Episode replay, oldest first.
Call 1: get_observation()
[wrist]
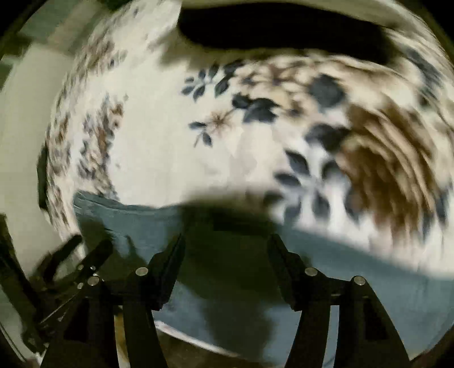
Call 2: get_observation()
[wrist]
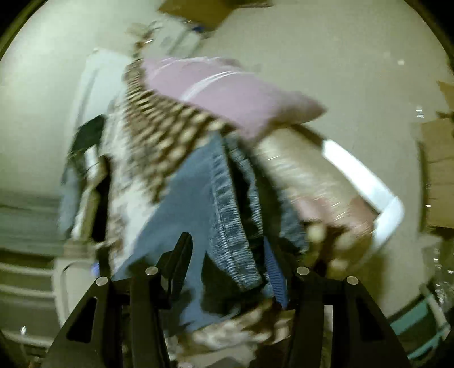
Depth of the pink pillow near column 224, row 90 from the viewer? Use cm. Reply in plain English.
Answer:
From where the picture was taken, the pink pillow near column 224, row 90 is about 23.2 cm away.
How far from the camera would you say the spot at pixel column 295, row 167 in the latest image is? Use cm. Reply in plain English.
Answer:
Seen from the camera, the spot at pixel column 295, row 167 in the latest image lies at a depth of 17.5 cm.
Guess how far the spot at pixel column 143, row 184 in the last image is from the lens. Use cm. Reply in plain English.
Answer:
The spot at pixel column 143, row 184 in the last image sits 32.0 cm from the camera.
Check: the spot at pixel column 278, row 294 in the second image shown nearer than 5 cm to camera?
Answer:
No
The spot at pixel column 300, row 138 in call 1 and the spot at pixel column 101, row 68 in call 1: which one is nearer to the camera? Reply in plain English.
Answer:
Between the spot at pixel column 300, row 138 in call 1 and the spot at pixel column 101, row 68 in call 1, the one more in the foreground is the spot at pixel column 300, row 138 in call 1.
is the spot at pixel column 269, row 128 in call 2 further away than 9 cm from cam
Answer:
Yes
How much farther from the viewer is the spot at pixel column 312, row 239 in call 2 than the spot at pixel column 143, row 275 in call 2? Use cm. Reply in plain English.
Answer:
Along the optical axis, the spot at pixel column 312, row 239 in call 2 is offset behind the spot at pixel column 143, row 275 in call 2 by 6.9 cm.
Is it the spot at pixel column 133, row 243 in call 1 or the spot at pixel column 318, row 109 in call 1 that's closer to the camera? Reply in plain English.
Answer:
Checking the spot at pixel column 133, row 243 in call 1 against the spot at pixel column 318, row 109 in call 1, the one with less depth is the spot at pixel column 318, row 109 in call 1.
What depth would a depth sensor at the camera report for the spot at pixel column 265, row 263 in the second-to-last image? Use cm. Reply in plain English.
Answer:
The distance from the camera to the spot at pixel column 265, row 263 in the second-to-last image comes out to 18.9 cm.
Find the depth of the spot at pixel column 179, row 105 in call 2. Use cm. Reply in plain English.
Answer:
The depth of the spot at pixel column 179, row 105 in call 2 is 25.9 cm.
